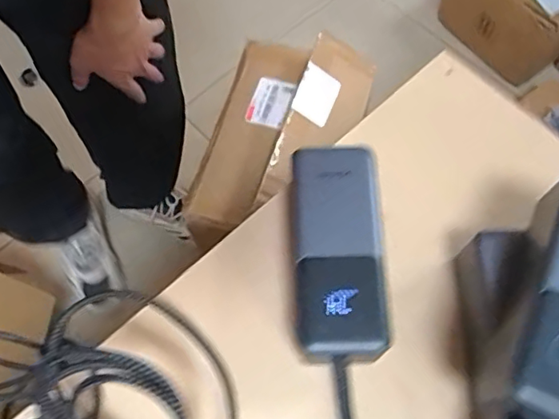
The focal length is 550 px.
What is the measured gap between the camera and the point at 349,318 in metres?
0.313

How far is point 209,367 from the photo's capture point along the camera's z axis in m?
0.345

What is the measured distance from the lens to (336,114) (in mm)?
753

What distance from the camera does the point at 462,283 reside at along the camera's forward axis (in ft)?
1.160

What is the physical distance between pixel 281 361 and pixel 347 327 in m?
0.061

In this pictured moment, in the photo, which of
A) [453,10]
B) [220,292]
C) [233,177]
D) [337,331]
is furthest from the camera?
[453,10]

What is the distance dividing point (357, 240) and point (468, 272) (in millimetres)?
76

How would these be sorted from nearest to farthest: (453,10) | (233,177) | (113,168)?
(233,177) → (113,168) → (453,10)

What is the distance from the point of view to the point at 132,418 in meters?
0.337

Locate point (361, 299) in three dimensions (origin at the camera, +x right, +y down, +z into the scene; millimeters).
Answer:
(47, 52, 317)

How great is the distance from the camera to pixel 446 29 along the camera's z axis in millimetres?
1392

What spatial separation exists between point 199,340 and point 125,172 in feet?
2.455

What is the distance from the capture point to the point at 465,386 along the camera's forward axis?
0.340m

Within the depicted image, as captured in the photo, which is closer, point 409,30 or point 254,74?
point 254,74

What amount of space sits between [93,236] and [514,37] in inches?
39.42

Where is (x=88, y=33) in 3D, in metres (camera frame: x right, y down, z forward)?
(-0.188, -0.173, 0.543)

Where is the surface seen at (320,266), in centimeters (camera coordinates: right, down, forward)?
(2.4, 3.3, 32.0)

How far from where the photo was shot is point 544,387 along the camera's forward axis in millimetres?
250

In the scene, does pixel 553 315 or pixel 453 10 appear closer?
pixel 553 315

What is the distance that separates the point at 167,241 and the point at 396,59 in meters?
0.784

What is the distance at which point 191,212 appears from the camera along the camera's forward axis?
30.43 inches

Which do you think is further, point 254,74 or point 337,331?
point 254,74

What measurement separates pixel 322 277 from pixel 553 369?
0.410 feet
